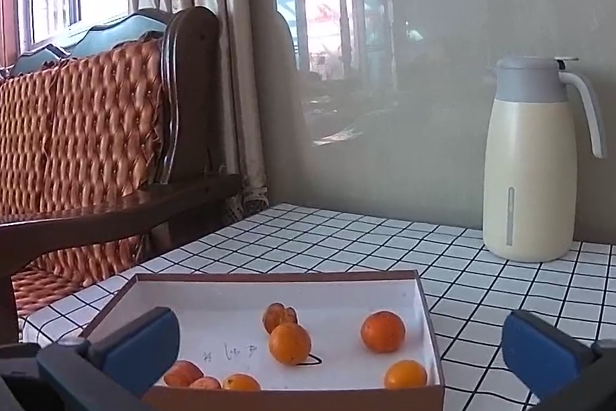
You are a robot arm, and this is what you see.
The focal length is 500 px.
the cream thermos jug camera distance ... 0.621 m.
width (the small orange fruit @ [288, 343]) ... 0.040 m.
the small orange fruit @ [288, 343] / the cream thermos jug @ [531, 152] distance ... 0.391 m.
